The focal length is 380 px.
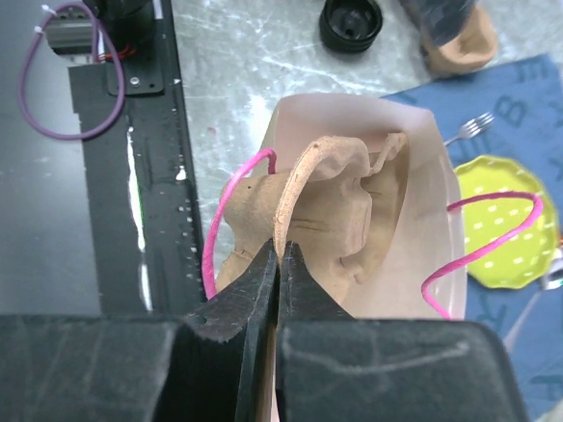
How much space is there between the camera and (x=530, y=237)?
552 millimetres

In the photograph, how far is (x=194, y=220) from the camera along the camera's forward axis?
1.595ft

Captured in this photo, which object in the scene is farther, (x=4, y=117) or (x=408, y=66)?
(x=408, y=66)

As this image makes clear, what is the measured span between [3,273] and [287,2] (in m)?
0.528

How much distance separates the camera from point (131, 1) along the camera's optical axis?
1.348ft

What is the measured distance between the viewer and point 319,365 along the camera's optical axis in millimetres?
31

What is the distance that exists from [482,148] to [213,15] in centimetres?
45.5

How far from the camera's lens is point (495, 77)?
0.605 meters

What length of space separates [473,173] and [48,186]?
0.579 meters

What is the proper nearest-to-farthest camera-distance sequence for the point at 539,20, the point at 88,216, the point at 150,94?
the point at 88,216, the point at 150,94, the point at 539,20

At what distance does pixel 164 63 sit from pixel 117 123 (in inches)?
4.28

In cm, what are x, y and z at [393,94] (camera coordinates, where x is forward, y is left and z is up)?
(56.8, -17.1, 17.7)

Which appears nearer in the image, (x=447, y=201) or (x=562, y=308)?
(x=447, y=201)

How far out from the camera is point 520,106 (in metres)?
0.603

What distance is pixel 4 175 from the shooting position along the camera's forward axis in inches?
17.94

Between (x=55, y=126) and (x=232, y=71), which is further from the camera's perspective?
(x=232, y=71)

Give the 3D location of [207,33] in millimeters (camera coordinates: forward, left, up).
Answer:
(543, 106, 257)

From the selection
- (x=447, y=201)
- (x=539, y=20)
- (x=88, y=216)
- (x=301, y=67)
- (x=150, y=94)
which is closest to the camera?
(x=447, y=201)

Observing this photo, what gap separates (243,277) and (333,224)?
0.104 m

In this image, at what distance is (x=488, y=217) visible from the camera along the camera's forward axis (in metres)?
0.548

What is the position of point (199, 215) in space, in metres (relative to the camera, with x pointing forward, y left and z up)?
(0.489, 0.105, -0.005)

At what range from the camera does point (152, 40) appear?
0.517 meters

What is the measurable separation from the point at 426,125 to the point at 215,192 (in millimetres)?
306
